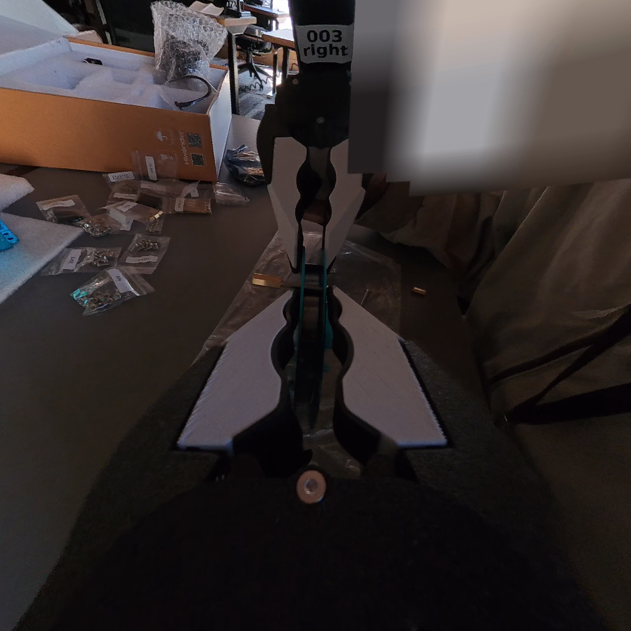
Out of the spot at pixel <330, 13> and the spot at pixel <74, 274>, which is closer in?
1: the spot at pixel <74, 274> 2: the spot at pixel <330, 13>
Answer:
2
Which is closer: the loose brass standoff @ <418, 291>, the blue wheel assembly @ <300, 324>?
1: the blue wheel assembly 2: the loose brass standoff
Answer:
1
Please determine whether the spot at pixel <610, 570> is closer to the camera than the orange cardboard box @ <102, 136>.
1: No 2: Yes
Answer:
2
